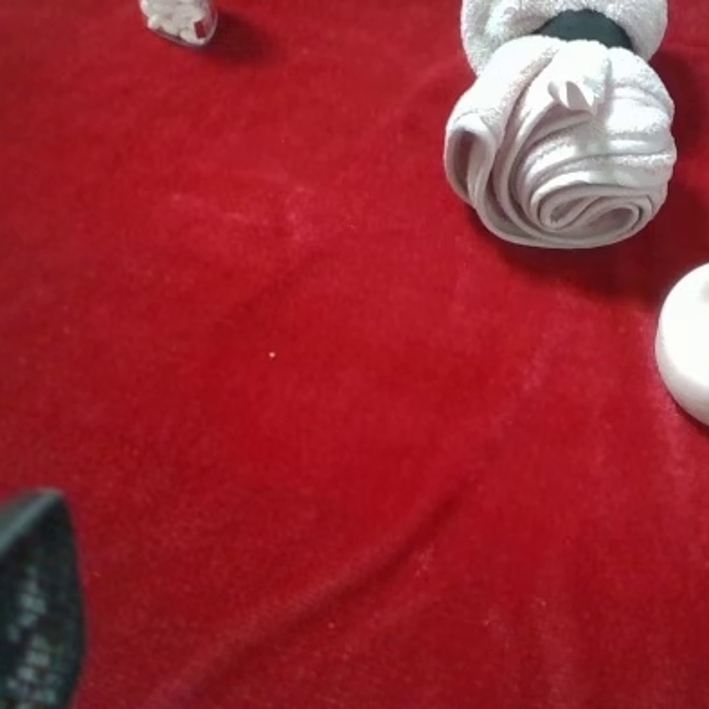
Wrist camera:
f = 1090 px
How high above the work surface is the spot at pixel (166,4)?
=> 0.024 m
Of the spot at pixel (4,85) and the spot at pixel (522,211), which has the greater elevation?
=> the spot at pixel (522,211)
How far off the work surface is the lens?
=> 0.378 m
